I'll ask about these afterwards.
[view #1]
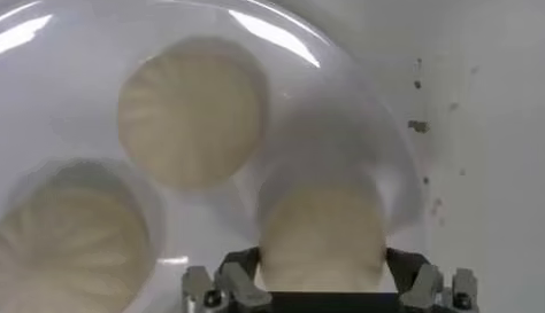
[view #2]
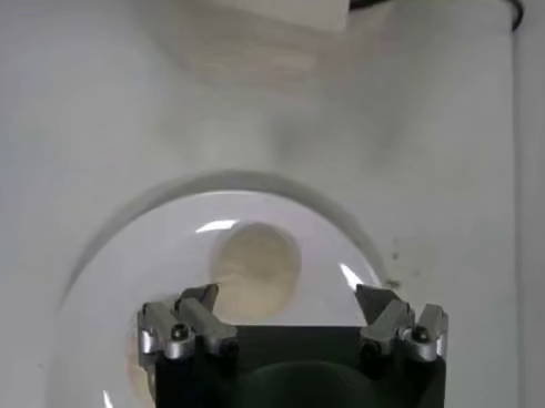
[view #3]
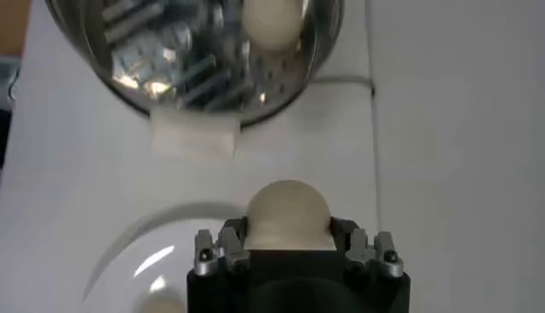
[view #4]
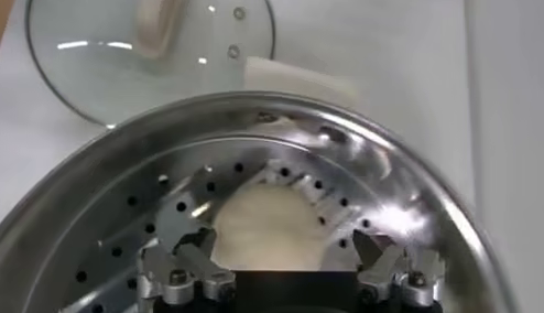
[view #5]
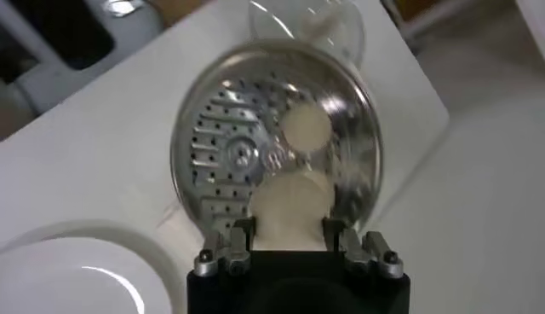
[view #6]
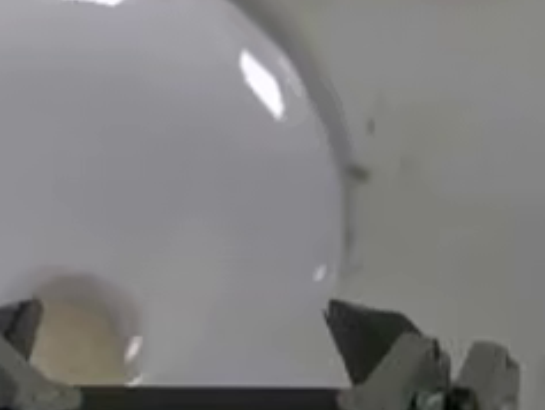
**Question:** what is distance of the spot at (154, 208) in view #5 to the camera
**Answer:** about 491 millimetres

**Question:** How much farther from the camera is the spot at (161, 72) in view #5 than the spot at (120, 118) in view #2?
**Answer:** 162 millimetres

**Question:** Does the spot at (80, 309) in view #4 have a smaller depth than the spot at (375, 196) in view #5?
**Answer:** yes

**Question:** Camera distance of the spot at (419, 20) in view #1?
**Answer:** about 259 millimetres

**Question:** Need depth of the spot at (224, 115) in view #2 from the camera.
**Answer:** about 362 millimetres

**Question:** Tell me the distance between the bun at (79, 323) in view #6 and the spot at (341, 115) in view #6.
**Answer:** about 198 millimetres

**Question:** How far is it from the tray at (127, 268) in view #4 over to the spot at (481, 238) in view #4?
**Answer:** about 232 millimetres

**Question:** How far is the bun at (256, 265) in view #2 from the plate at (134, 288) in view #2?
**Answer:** about 110 millimetres

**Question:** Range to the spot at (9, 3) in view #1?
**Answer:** about 237 millimetres

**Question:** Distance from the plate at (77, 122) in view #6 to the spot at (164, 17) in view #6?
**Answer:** about 77 millimetres

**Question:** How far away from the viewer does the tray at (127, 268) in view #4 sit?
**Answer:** about 254 millimetres

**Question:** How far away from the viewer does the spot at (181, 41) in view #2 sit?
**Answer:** about 363 millimetres

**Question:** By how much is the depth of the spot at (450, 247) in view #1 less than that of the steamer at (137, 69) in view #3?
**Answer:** 92 millimetres

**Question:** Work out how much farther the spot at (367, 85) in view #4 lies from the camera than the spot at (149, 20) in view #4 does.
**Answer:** about 117 millimetres

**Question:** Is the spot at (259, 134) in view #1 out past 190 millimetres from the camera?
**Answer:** yes

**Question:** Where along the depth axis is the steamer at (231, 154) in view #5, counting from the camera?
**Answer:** about 397 millimetres

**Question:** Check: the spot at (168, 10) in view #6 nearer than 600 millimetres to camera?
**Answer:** yes

